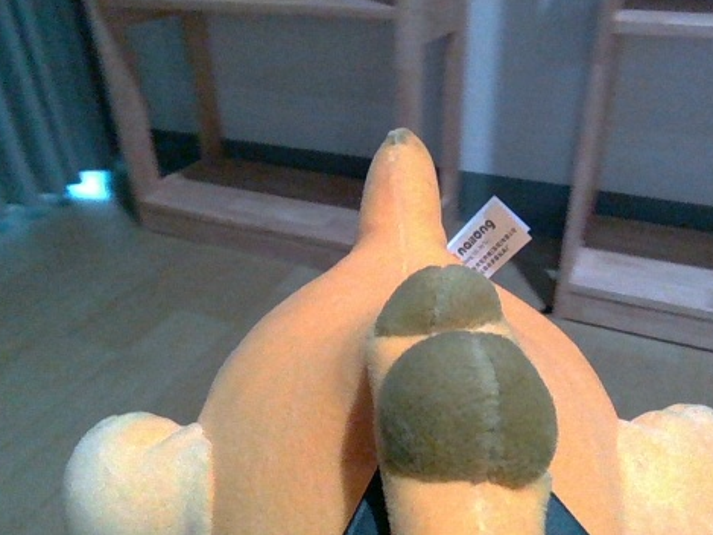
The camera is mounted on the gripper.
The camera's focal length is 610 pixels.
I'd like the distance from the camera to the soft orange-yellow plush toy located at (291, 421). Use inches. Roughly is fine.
5 inches
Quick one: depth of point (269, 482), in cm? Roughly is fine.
12 centimetres
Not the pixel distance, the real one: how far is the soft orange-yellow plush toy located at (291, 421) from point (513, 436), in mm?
70 millimetres
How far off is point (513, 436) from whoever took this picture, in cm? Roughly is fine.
7 centimetres
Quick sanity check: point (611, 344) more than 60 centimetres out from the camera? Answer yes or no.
yes
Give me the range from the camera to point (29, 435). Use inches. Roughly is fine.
33 inches
